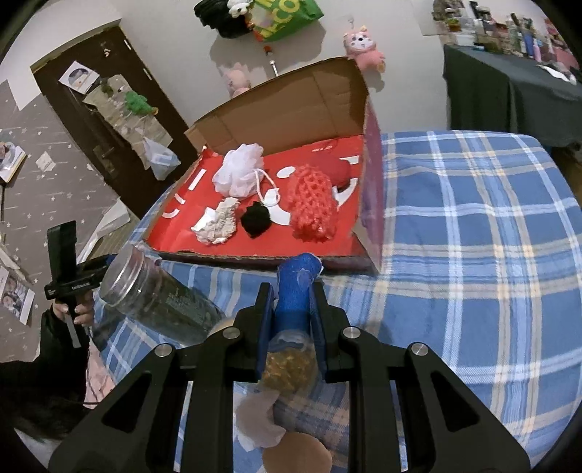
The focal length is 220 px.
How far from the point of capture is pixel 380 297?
168mm

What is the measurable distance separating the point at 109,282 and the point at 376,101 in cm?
132.7

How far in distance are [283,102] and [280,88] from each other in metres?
0.026

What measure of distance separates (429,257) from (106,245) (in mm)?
1436

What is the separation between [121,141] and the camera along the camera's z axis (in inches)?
43.11

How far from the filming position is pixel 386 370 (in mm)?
54

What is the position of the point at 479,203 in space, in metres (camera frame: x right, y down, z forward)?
(0.195, -0.029, 0.167)

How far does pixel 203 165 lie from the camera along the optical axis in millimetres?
447

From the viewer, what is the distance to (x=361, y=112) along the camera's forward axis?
305mm

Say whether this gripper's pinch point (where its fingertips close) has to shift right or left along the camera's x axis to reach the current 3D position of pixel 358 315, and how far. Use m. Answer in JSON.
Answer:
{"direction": "right", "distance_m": 0.055}

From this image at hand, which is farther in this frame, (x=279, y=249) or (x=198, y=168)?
(x=198, y=168)

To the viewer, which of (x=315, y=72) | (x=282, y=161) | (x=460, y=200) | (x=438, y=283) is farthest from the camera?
(x=282, y=161)

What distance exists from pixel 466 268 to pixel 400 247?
0.217 feet

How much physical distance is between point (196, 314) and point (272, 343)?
0.126 m

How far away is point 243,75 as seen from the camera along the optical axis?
1068 mm

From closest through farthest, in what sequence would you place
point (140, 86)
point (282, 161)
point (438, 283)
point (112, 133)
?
point (438, 283) < point (282, 161) < point (112, 133) < point (140, 86)

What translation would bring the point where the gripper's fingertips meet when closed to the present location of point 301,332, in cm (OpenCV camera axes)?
(0.4, 0.7, -3.9)

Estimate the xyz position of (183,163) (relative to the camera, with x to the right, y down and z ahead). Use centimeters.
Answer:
(-81.8, -53.1, 155.8)

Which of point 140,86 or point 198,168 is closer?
point 198,168

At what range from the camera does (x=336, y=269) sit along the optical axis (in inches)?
7.61

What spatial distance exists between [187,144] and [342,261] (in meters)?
1.803

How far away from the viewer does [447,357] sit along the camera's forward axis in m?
0.110

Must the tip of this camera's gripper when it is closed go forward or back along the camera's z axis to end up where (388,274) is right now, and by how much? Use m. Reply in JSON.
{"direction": "forward", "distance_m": 0.049}

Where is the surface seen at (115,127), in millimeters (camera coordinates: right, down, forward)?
(-1132, -685, 1015)

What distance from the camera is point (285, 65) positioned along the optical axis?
1009 mm

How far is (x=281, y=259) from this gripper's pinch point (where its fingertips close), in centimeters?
6.0
